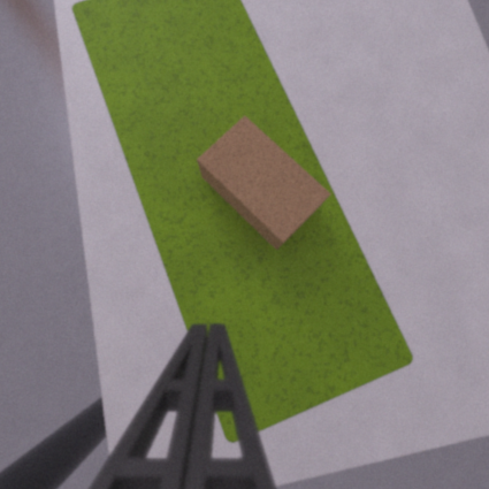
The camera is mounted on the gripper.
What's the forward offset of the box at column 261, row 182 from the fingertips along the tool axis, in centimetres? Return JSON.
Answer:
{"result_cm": 28.0}
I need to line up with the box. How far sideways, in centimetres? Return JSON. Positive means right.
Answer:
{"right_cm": 3.2}
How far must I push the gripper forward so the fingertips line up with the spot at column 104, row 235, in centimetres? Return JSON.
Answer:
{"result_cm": 30.5}
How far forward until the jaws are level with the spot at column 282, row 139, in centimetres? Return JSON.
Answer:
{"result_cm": 37.1}
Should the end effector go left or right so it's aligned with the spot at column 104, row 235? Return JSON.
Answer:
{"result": "left"}
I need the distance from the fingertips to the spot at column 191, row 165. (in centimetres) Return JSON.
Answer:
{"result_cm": 35.6}
